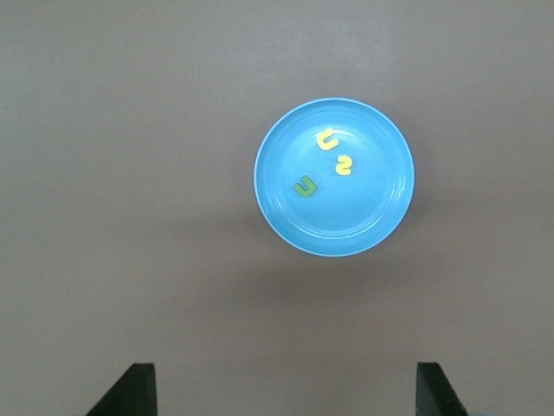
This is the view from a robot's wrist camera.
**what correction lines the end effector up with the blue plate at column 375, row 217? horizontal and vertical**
Right: 3 inches and up: 0 inches

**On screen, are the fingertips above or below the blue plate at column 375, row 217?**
Below

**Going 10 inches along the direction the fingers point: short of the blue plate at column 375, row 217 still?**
Yes

